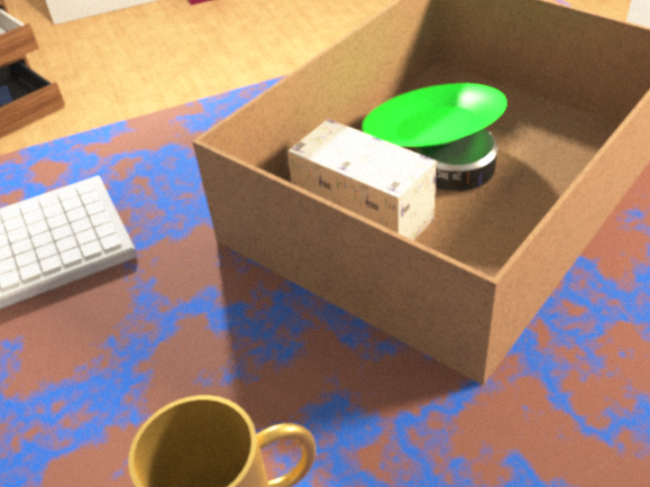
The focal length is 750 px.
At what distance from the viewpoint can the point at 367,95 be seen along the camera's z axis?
0.848m

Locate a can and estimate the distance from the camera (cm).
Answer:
[464,162], 74.1 cm

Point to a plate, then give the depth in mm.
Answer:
[435,115], 801 mm

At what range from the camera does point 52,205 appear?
0.771m

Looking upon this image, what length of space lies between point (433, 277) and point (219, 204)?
0.773 ft

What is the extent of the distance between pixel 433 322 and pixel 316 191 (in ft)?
0.656

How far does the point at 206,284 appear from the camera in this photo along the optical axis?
0.699 meters

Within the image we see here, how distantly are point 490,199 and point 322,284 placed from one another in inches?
8.22

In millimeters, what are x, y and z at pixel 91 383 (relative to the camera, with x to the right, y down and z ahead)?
(-193, 116, 627)

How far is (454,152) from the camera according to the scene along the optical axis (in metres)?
0.754

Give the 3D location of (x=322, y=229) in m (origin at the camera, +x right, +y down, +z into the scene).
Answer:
(-0.002, -0.011, 0.609)

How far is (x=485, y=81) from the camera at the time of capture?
2.979ft

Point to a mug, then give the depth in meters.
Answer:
(204, 463), 0.530 meters

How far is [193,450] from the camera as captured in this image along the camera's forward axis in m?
0.515

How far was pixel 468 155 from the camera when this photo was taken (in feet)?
2.457

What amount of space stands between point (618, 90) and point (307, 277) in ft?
1.359

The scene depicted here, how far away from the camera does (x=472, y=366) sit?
23.15 inches
